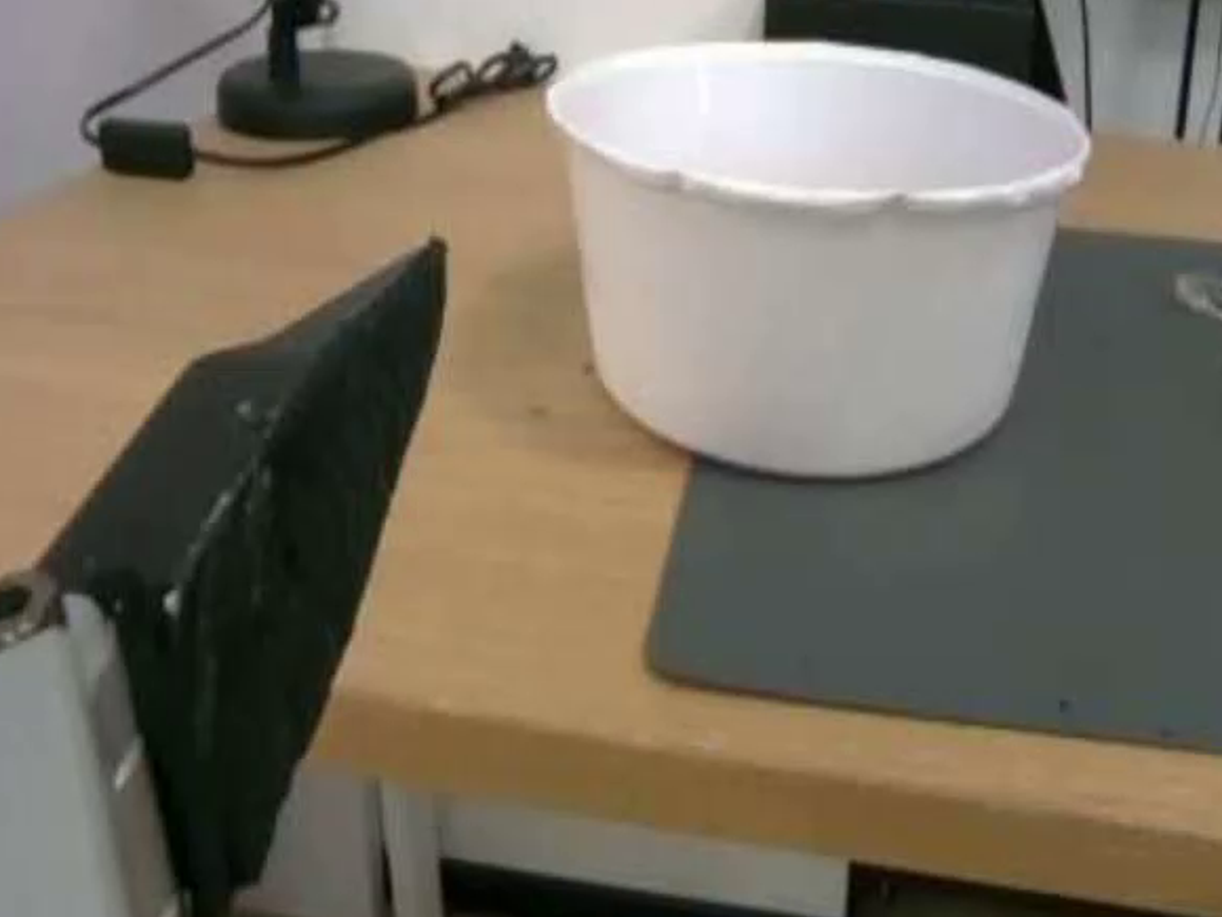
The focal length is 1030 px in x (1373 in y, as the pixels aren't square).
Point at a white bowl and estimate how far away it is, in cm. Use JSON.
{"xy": [816, 226], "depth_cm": 36.4}
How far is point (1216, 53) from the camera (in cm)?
289.2
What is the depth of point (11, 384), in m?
0.452
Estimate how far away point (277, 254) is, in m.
0.575
